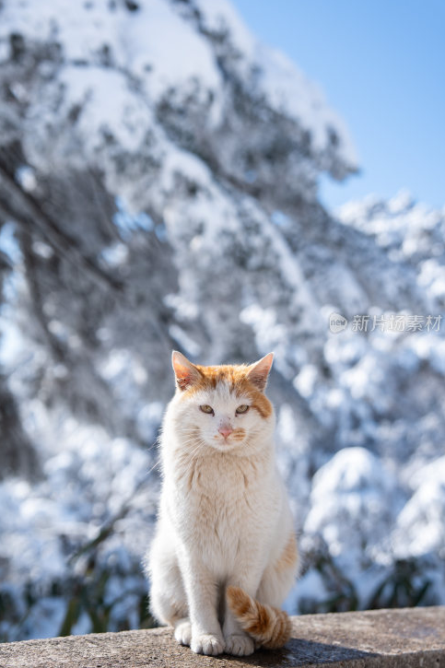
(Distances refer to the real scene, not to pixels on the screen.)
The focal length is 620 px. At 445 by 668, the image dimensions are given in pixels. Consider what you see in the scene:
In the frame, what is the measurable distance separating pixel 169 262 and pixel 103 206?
21.1 inches

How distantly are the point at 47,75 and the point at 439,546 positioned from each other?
3.44 m

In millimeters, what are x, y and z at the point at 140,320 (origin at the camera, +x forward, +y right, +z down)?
(3674, -483, -82)

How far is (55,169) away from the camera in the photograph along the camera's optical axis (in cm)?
305

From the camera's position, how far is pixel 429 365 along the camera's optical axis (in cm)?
685

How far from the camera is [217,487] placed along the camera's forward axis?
3.88 ft

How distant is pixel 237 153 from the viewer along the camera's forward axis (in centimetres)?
396

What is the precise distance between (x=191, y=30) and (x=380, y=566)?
9.36ft

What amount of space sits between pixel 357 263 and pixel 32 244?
216 cm

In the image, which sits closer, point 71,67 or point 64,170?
point 71,67

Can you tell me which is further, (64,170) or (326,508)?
(326,508)

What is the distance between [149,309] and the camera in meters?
3.64

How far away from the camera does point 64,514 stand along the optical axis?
616 centimetres

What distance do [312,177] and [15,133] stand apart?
199 centimetres

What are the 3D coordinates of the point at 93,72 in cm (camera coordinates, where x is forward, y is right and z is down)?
(267, -56, -113)

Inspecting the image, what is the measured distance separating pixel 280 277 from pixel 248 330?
44 centimetres

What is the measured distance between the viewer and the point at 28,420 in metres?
5.01

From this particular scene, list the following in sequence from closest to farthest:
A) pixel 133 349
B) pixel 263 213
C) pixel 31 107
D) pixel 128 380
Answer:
pixel 31 107 < pixel 263 213 < pixel 133 349 < pixel 128 380

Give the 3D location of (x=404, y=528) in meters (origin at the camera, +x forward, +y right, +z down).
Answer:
(4.28, 1.25, 1.33)

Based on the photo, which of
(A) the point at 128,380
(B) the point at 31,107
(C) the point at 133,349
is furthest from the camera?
(A) the point at 128,380

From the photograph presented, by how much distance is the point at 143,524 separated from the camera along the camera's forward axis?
334 cm

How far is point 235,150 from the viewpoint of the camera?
393 cm
